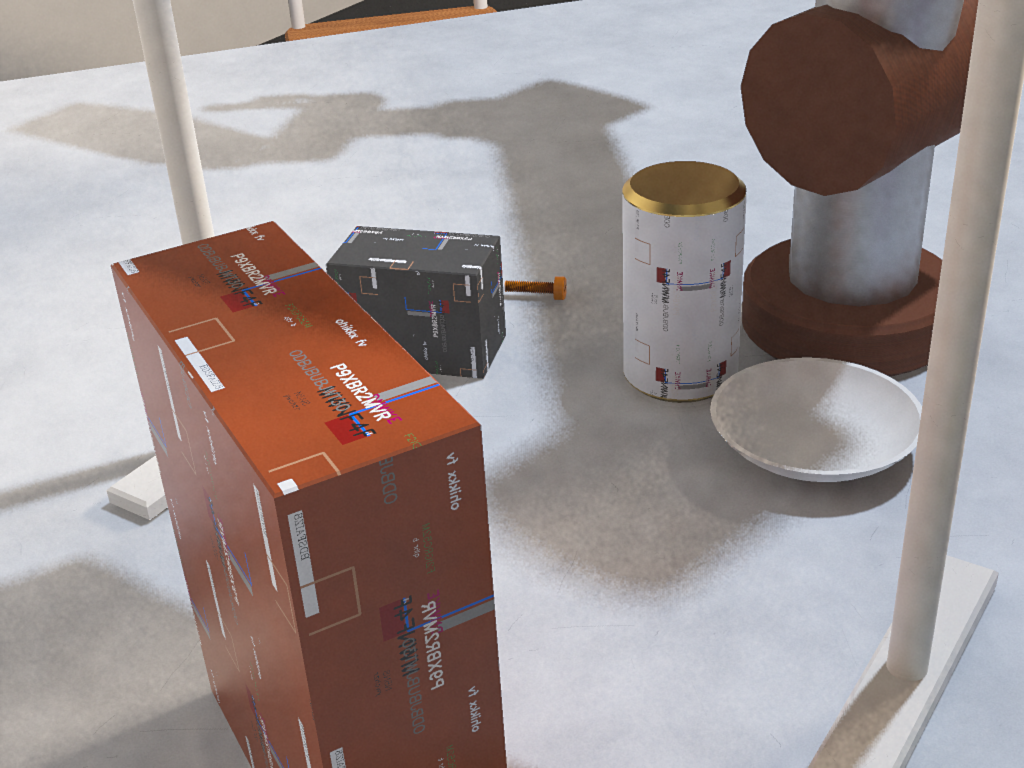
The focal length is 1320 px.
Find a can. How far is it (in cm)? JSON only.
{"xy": [682, 278], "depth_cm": 69.8}
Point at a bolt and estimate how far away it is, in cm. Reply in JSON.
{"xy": [539, 287], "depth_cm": 85.2}
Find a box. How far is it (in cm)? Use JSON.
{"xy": [429, 293], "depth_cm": 75.4}
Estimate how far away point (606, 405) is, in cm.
74.6
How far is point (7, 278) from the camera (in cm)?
92.1
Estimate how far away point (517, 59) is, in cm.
126.4
